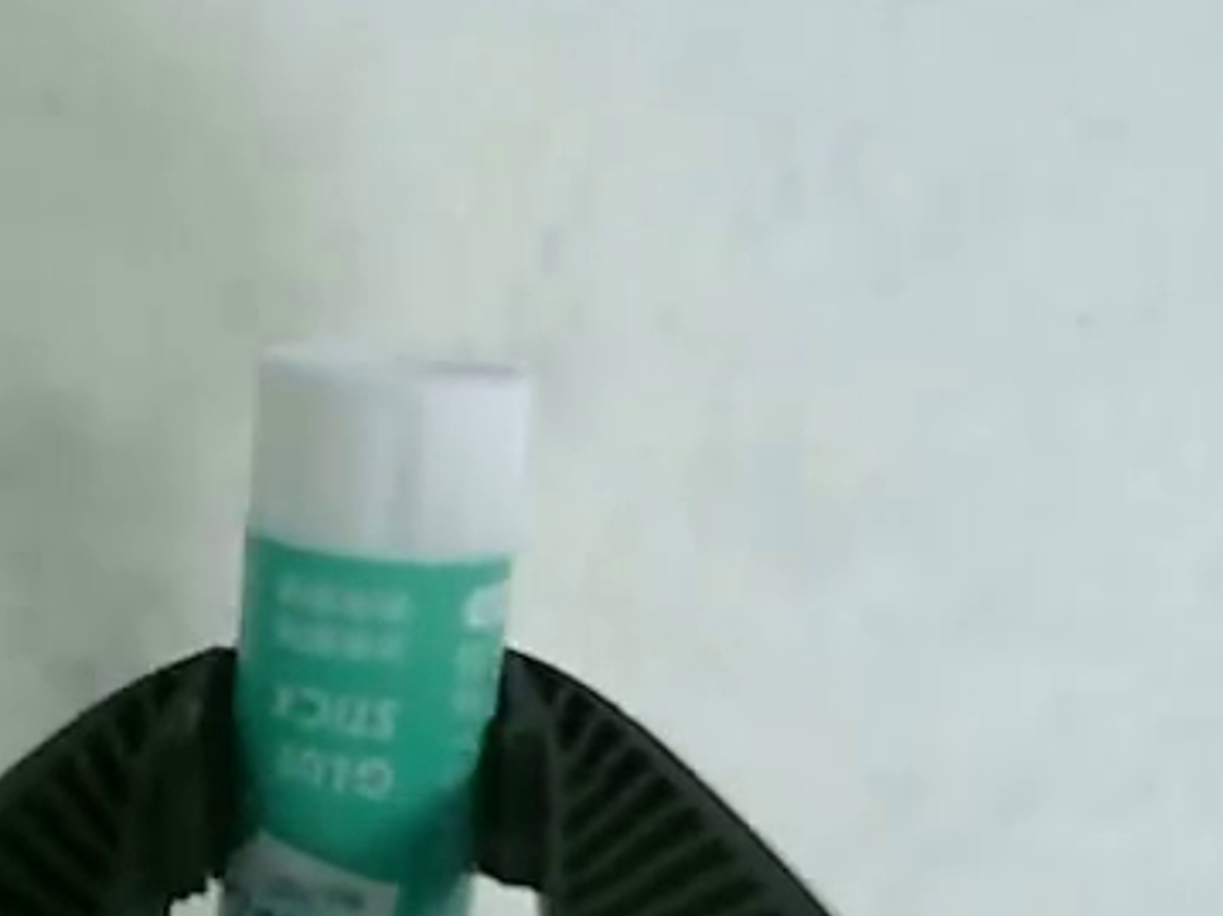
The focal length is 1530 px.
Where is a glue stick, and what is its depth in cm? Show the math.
Pixel: (386, 505)
Edge pixels: (249, 830), (473, 848)
Apparent size = √((473 − 249)² + (848 − 830)²) = 225 px
True size ≈ 1.8 cm
Depth = focal length × true size ÷ apparent size = 1530 × 1.8 ÷ 225 = 12.2 cm
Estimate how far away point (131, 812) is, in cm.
11.2
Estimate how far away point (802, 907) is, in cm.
10.0
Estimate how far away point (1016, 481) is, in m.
0.171
